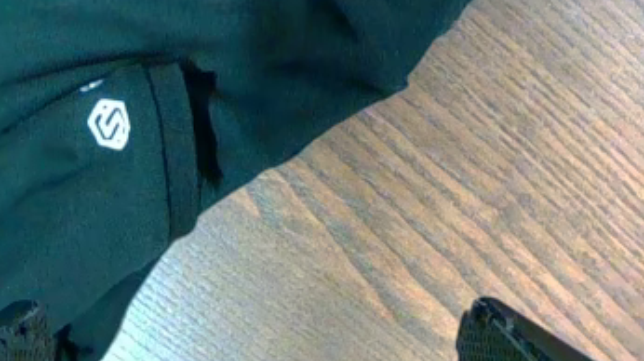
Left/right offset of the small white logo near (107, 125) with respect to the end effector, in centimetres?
Left by 5.7cm
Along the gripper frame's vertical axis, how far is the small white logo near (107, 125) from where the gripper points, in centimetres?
Down by 3.2cm
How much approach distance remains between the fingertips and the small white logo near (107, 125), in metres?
Roughly 0.135m
